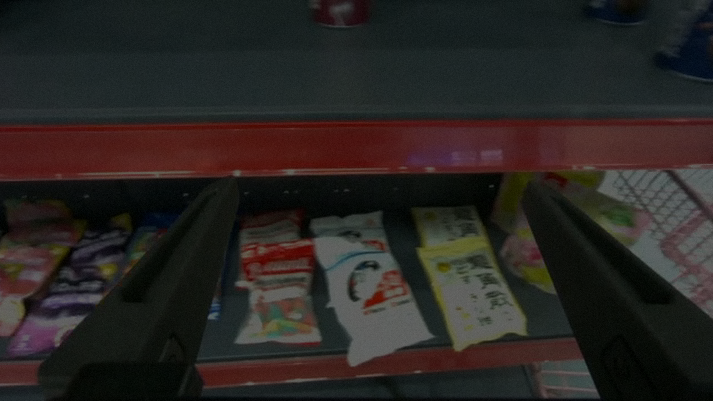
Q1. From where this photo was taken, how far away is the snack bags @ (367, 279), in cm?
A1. 50.5 cm

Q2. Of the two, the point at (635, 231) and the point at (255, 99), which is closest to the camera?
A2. The point at (255, 99)

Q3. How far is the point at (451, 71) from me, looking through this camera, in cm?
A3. 28.9 cm

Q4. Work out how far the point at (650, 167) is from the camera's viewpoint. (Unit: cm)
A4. 26.3 cm

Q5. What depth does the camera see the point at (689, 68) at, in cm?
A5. 28.8 cm

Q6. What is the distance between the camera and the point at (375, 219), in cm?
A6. 63.0 cm

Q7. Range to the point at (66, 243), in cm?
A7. 58.6 cm

